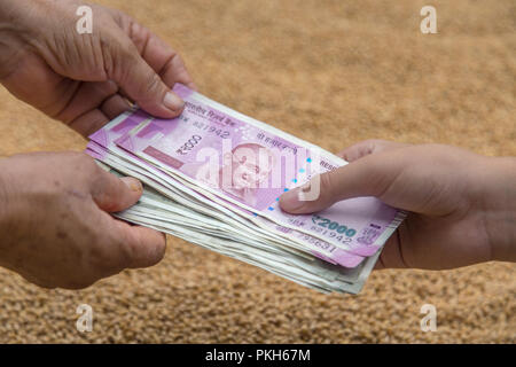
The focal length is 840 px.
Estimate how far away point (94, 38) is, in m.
0.458
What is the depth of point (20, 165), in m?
0.398
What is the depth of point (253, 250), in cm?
41.5
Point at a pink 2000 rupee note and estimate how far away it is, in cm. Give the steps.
Position in the image: (256, 171)
Endpoints: (137, 111), (391, 233)
Size in the image = √((391 - 137)² + (233 - 111)²) = 282 px
Physical size ≈ 15.5 cm
Depth = focal length × physical size / size in the image = 840 × 15.5 / 282 = 46.2 cm
